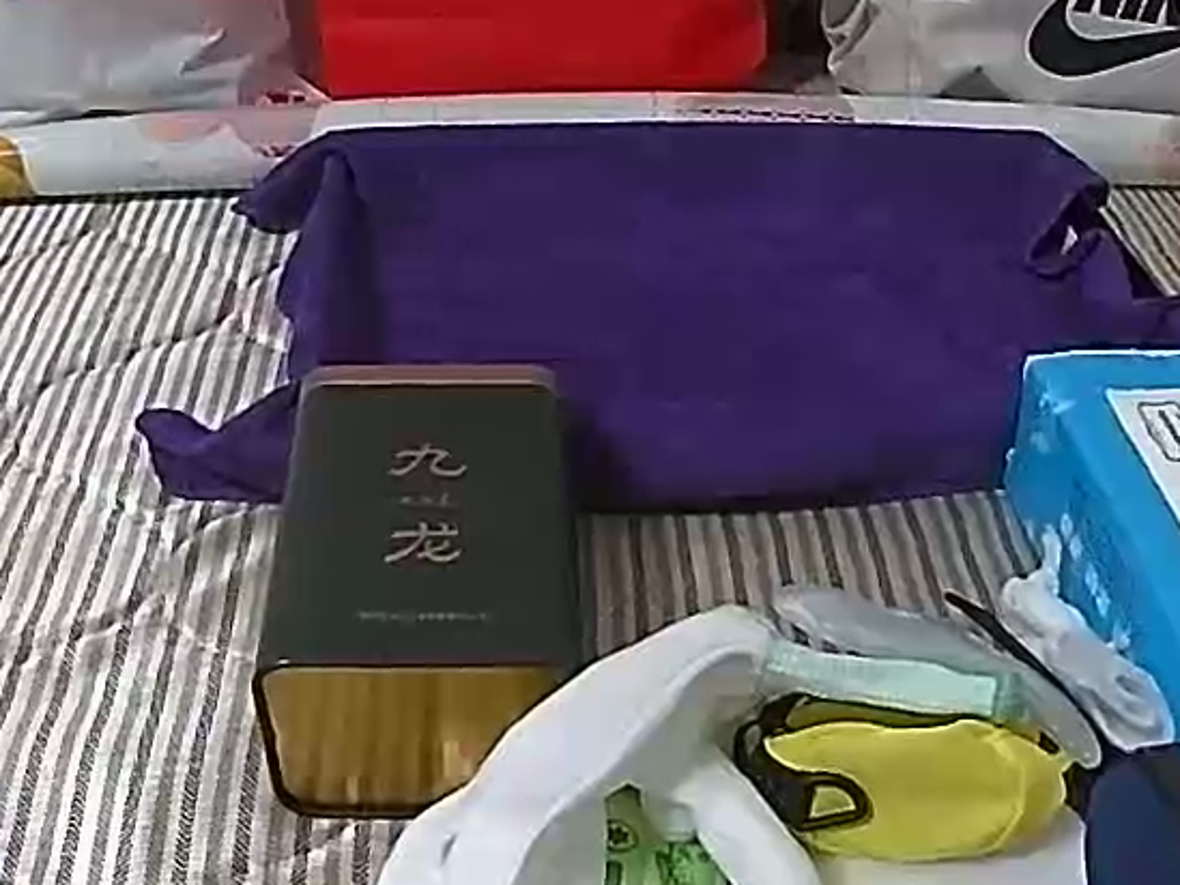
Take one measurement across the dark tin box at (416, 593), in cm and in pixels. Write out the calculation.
True size ≈ 7.9 cm
Edges: (265, 593), (587, 593)
Size in the image = 587 - 265 = 322 px
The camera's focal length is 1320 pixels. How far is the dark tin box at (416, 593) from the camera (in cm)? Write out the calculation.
Distance = focal length × true size / size in the image = 1320 × 7.9 / 322 = 32.4 cm
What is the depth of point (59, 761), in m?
0.344
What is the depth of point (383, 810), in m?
0.334
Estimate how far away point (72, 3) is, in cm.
54.9
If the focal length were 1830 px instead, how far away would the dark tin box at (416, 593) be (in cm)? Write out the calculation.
Distance = focal length × true size / size in the image = 1830 × 7.9 / 322 = 44.9 cm
